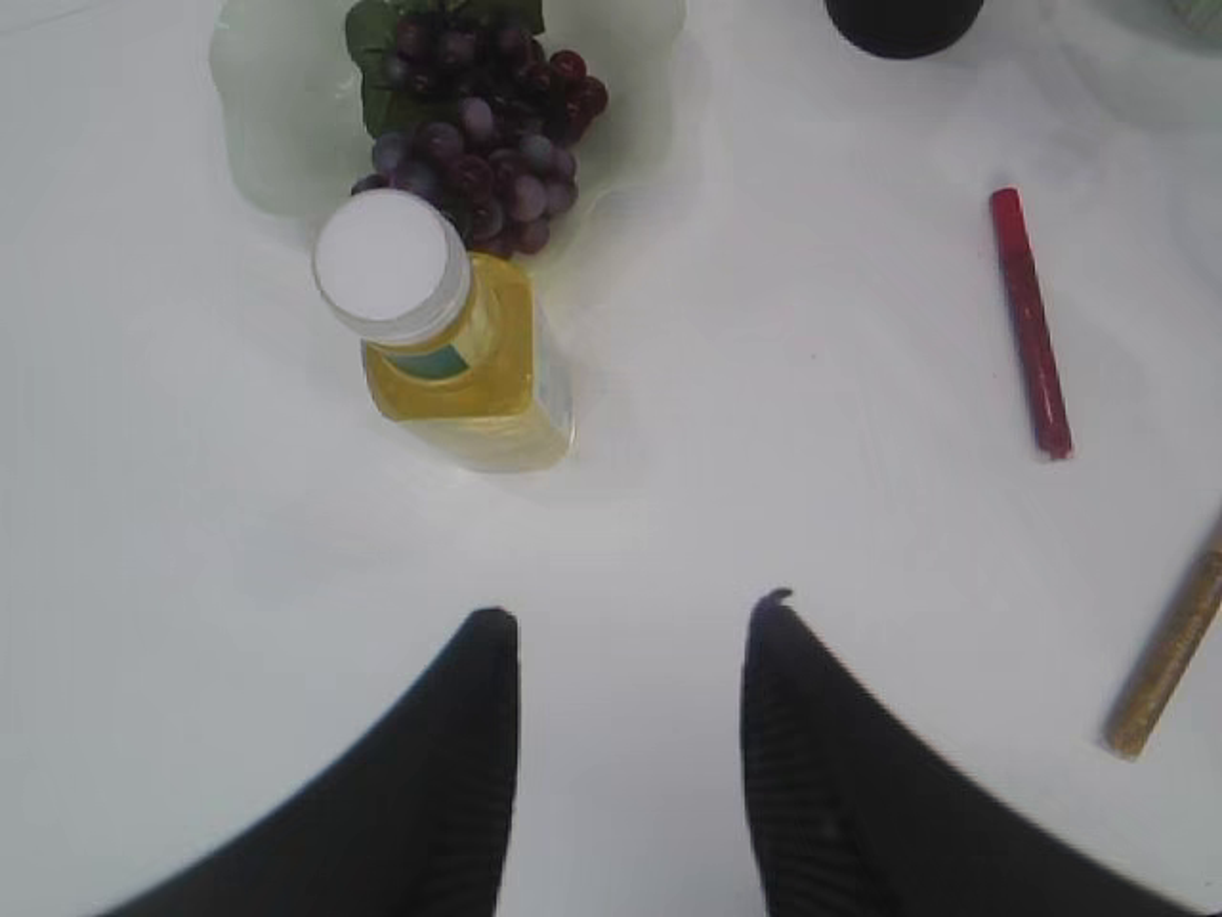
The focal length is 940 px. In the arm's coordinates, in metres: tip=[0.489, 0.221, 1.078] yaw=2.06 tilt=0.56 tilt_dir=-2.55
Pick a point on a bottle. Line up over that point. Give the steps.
Bottle: at (443, 335)
Going straight down, the gripper lands at: (662, 631)
Offset right in the image ~ -0.061 m
Offset up in the image ~ 0.088 m
Image right, in the arm's axes = (cos(yaw), sin(yaw)) = (cos(2.06), sin(2.06)) = (-0.470, 0.883)
Image up, in the arm's axes = (-sin(yaw), cos(yaw)) = (-0.883, -0.470)
Move = offset right * image right + offset up * image up = -0.061 * (-0.470, 0.883) + 0.088 * (-0.883, -0.470) = (-0.049, -0.095) m
New position = tip + move = (0.489, 0.221) + (-0.049, -0.095) = (0.440, 0.126) m
Length of the move = sqrt((-0.049)**2 + (-0.095)**2) = 0.107 m
Already lined up (within 0.02 m)? 0.107 >= 0.02, so no
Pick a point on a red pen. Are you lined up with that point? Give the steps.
Red pen: at (1030, 321)
Going straight down, the gripper lands at: (662, 631)
Offset right in the image ~ 0.168 m
Offset up in the image ~ 0.142 m
Image right, in the arm's axes = (cos(yaw), sin(yaw)) = (cos(2.06), sin(2.06)) = (-0.470, 0.883)
Image up, in the arm's axes = (-sin(yaw), cos(yaw)) = (-0.883, -0.470)
Move = offset right * image right + offset up * image up = 0.168 * (-0.470, 0.883) + 0.142 * (-0.883, -0.470) = (-0.204, 0.082) m
New position = tip + move = (0.489, 0.221) + (-0.204, 0.082) = (0.285, 0.303) m
Length of the move = sqrt((-0.204)**2 + 0.082**2) = 0.220 m
Lined up (within 0.02 m)? 0.220 >= 0.02, so no
